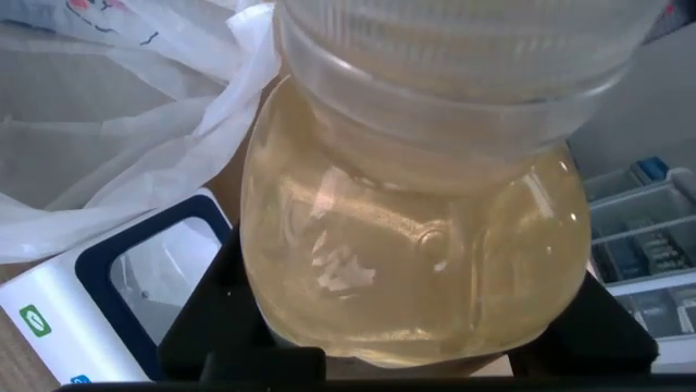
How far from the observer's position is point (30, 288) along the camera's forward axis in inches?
7.91

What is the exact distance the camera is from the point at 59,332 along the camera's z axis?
0.676 feet

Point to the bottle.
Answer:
(413,218)

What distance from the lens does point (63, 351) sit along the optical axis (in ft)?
0.692

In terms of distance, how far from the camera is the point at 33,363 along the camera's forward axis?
232 millimetres
